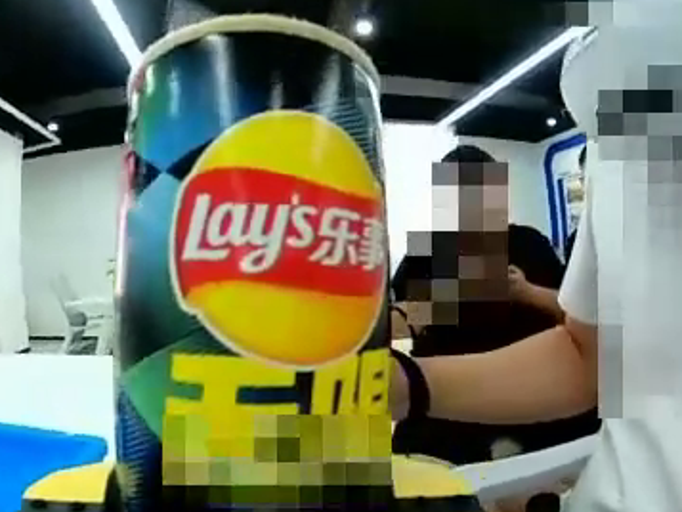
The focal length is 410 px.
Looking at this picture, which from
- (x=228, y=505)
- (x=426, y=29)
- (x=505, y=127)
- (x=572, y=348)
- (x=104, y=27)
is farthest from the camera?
(x=505, y=127)

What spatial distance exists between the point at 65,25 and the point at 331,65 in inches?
132.25

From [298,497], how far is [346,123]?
0.077 m

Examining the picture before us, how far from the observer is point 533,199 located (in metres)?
4.816

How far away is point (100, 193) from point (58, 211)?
23.33 inches

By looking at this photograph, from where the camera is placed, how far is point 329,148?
80mm

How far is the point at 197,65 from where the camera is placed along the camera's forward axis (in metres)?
0.077

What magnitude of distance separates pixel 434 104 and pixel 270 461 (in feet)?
15.931

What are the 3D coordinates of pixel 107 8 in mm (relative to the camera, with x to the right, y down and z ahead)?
(-1302, -1551, 1806)

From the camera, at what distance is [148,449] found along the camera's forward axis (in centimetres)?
6.6

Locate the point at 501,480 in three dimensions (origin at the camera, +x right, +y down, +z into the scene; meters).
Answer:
(0.198, 0.245, 0.384)

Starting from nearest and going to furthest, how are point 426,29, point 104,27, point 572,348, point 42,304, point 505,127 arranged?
point 572,348 → point 104,27 → point 426,29 → point 42,304 → point 505,127

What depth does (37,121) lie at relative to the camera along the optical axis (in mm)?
3222

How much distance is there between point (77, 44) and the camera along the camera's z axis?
2.442m

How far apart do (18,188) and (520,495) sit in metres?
4.736

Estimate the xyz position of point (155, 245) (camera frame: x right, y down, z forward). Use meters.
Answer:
(-0.035, -0.002, 0.071)

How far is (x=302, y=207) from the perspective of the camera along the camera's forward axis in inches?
2.95

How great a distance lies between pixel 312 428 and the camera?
0.071 m

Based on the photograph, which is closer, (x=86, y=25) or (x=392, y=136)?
(x=86, y=25)

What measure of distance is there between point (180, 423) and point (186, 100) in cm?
6.5

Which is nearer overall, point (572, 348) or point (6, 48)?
point (572, 348)

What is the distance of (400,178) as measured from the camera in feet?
14.971

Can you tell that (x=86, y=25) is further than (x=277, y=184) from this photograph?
Yes
